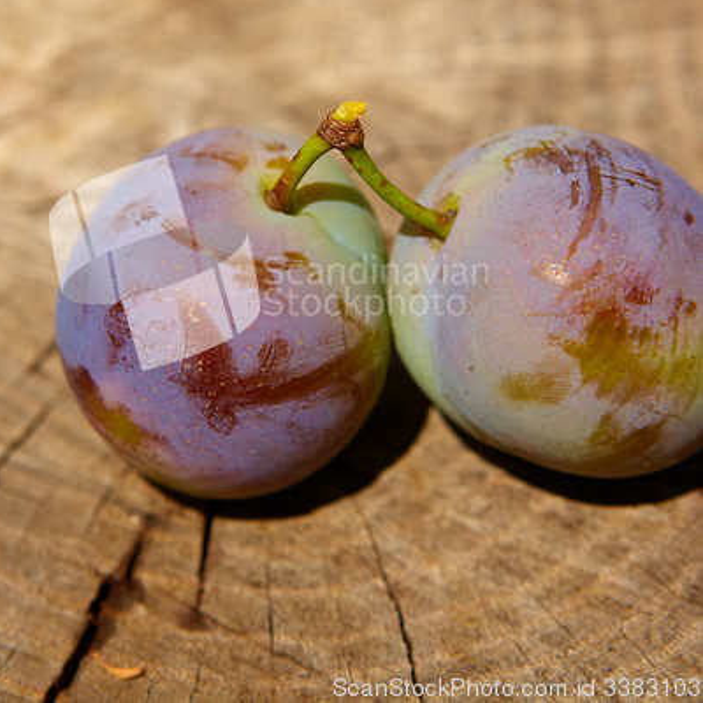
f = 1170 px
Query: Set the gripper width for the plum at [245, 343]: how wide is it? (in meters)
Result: 0.04 meters
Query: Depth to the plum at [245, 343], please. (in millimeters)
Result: 132 millimeters
